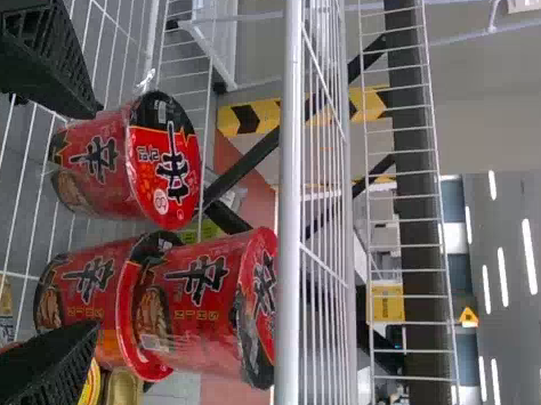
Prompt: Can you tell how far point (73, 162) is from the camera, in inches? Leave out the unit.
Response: 17

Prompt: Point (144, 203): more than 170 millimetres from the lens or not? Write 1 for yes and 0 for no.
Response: 1

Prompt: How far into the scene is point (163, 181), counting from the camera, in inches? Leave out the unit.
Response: 17

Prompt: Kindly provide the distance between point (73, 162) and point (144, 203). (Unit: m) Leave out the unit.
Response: 0.08

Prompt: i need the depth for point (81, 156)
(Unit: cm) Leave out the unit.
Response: 43

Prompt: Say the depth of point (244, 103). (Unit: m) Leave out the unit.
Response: 1.80

